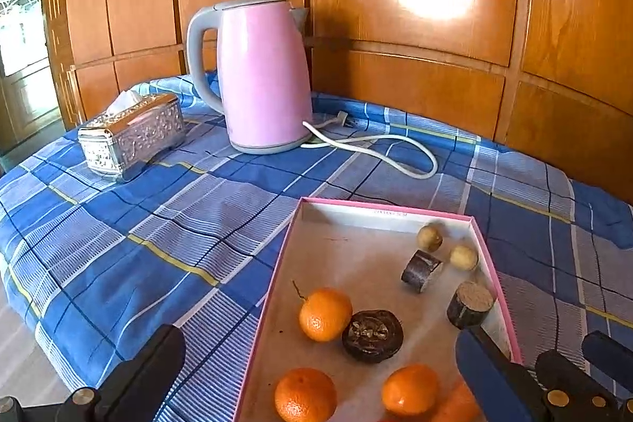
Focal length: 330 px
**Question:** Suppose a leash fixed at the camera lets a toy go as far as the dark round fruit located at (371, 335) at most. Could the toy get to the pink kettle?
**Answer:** no

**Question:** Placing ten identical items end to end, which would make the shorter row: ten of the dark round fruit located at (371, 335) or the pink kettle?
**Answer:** the dark round fruit

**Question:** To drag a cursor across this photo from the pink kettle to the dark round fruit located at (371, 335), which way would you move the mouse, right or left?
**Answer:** right

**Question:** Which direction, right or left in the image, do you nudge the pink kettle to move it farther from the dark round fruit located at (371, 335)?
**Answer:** left

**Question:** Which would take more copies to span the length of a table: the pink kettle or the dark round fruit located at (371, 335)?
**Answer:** the dark round fruit

